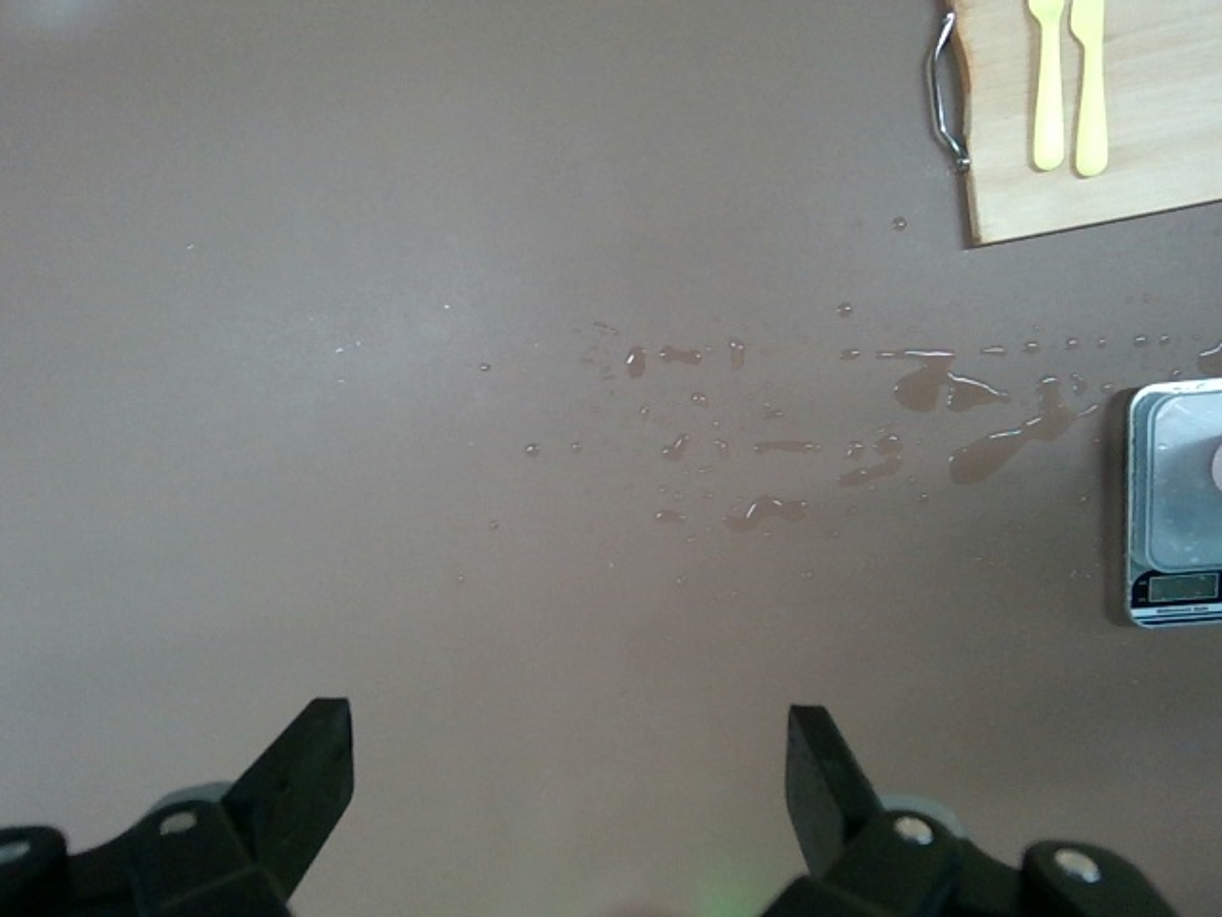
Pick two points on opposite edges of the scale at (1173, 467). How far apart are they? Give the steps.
Real size ≈ 20.0 cm
Edges: (1174, 383), (1174, 623)
Size in the image = 623 - 383 = 240 px
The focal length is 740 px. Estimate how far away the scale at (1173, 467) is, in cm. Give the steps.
Depth = focal length · real size / size in the image = 740 · 20.0 / 240 = 61.7 cm
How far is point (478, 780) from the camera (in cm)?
68.6
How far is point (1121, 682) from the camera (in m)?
0.643
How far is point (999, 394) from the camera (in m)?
0.607
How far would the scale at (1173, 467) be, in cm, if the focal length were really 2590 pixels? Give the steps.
Depth = focal length · real size / size in the image = 2590 · 20.0 / 240 = 215.8 cm
